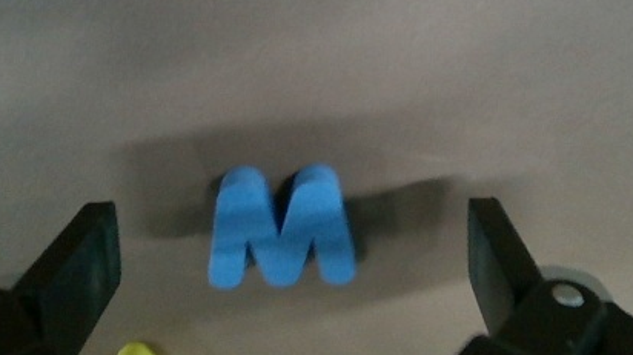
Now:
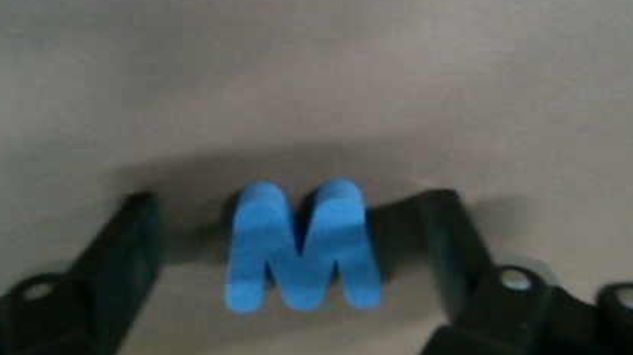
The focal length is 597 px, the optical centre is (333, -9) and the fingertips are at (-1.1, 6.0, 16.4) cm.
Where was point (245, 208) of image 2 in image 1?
[227, 191]
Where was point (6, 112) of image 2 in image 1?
out of view
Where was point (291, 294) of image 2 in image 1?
[270, 271]
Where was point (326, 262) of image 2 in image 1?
[303, 241]
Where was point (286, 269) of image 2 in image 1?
[266, 249]
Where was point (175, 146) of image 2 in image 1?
[160, 129]
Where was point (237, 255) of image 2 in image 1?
[219, 236]
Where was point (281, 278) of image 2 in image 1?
[261, 257]
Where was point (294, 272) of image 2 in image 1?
[273, 251]
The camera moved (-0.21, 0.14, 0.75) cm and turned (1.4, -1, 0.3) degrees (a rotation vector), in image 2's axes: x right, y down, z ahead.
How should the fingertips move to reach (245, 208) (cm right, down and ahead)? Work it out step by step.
Same point in image 1: (227, 191)
Lens distortion: small
Corrected for the turn = (227, 191) rotated by (-1.4, 1, -0.3) degrees = (238, 207)
Parallax in x = 238 - 245 = -7 px, too small to triangulate
Depth ≈ 14.2 cm
Right of the camera = (x - centre x) × depth / focal length = (245 - 333) × 14.2 / 597 = -2.1 cm
Down from the camera = (y - centre y) × depth / focal length = (208 - (-9)) × 14.2 / 597 = 5.2 cm
From the fingertips = (right, down, depth) - fingertips = (-2.1, 5.2, 14.2) - (-1.1, 6.0, 16.4) = (-1.0, -0.8, -2.2) cm
Between the fingers? maybe
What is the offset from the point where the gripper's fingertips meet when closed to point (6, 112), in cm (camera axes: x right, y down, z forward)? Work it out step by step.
Same point in image 1: out of view, so can't triangulate
Depth ≈ 14.4 cm
Right of the camera = (x - centre x) × depth / focal length = (6 - 333) × 14.4 / 597 = -7.9 cm
Down from the camera = (y - centre y) × depth / focal length = (112 - (-9)) × 14.4 / 597 = 2.9 cm
From the fingertips = (right, down, depth) - fingertips = (-7.9, 2.9, 14.4) - (-1.1, 6.0, 16.4) = (-6.8, -3.1, -2.0) cm
Between the fingers? no
